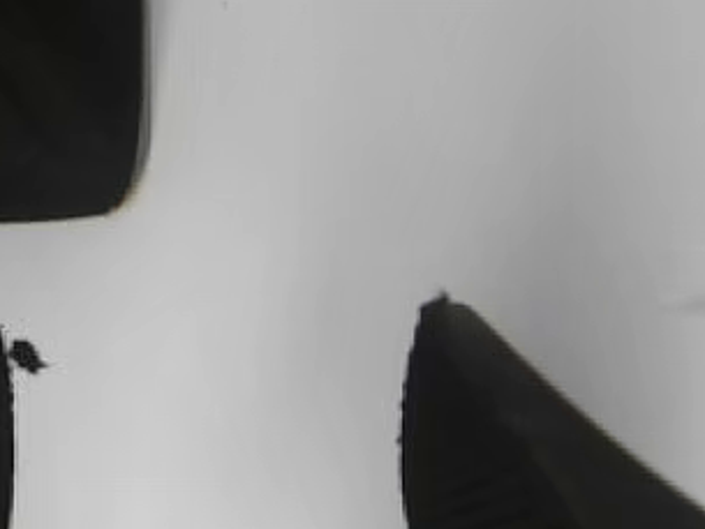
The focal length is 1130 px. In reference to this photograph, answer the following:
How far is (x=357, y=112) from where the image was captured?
416mm

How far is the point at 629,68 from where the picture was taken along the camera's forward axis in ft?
1.366

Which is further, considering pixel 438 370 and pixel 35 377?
pixel 35 377

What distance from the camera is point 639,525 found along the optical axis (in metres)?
0.083

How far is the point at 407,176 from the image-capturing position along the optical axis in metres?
0.415

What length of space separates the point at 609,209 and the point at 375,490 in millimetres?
129

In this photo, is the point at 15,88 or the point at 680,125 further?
the point at 680,125

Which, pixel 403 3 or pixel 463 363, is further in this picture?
pixel 403 3

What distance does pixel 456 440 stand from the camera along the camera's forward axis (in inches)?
4.05

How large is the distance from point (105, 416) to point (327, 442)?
0.080 m

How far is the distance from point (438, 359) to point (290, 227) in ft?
1.013

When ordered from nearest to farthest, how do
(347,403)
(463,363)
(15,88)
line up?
1. (463,363)
2. (15,88)
3. (347,403)

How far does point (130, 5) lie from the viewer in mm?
369

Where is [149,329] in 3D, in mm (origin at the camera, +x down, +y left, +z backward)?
(24, 74, -412)

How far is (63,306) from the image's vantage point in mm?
412

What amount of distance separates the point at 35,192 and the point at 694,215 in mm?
228

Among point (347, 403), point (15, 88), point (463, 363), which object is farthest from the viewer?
point (347, 403)

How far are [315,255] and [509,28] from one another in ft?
0.357

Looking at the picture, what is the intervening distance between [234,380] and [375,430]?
53mm

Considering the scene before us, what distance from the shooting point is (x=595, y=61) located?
0.417 metres

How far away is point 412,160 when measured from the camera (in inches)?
16.33

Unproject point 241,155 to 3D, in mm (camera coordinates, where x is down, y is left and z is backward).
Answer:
(-40, 41, -415)

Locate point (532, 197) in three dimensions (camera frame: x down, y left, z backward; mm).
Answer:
(-24, -64, -414)
